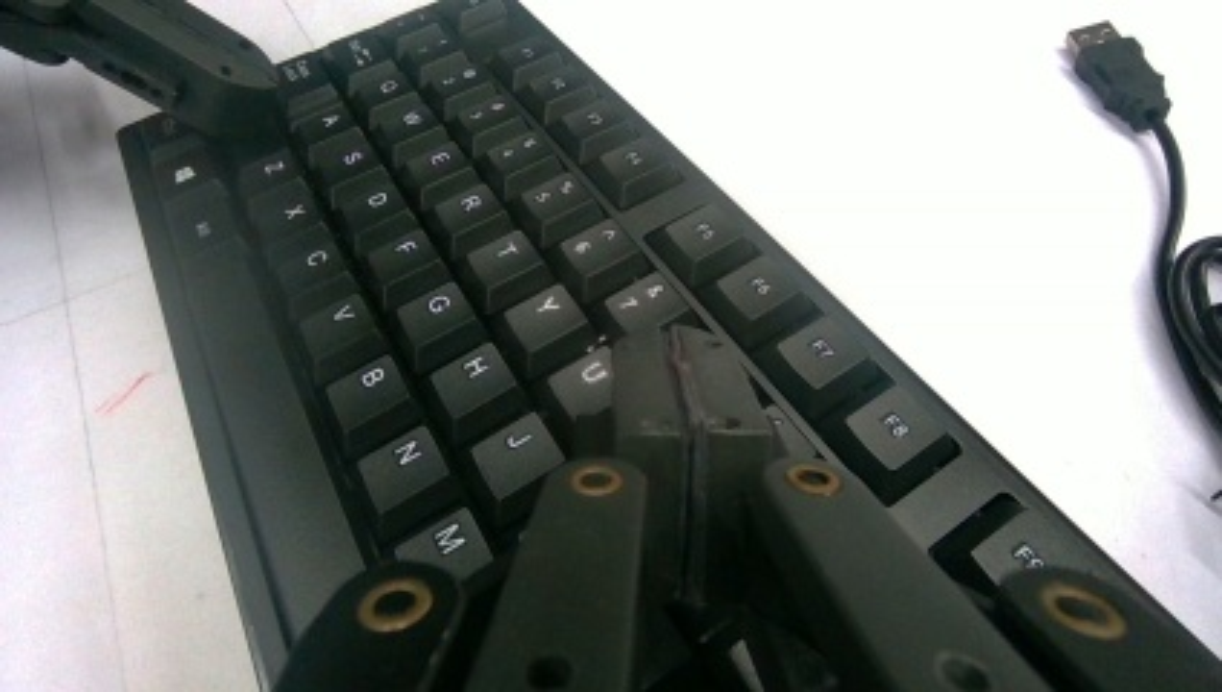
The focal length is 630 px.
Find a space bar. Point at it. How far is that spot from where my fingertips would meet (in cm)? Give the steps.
Where the fingertips would meet: at (659, 381), depth ≈ 11.2 cm
Space bar: at (306, 546), depth ≈ 11.0 cm
Ahead = object depth - fingertip depth = 11.0 - 11.2 = -0.2 cm
Right of the fingertips ≈ -6.2 cm
Down from the fingertips ≈ 2.9 cm
Distance = √(ahead² + right² + down²) = √((-0.2)² + (-6.2)² + 2.9²) = 6.8 cm
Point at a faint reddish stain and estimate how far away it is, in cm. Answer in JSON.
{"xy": [113, 405], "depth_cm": 14.7}
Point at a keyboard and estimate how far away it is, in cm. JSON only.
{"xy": [419, 252], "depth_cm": 14.2}
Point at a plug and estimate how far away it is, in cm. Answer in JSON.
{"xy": [1113, 67], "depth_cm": 19.0}
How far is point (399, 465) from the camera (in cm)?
11.5
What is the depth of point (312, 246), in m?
0.146
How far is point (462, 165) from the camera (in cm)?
15.6
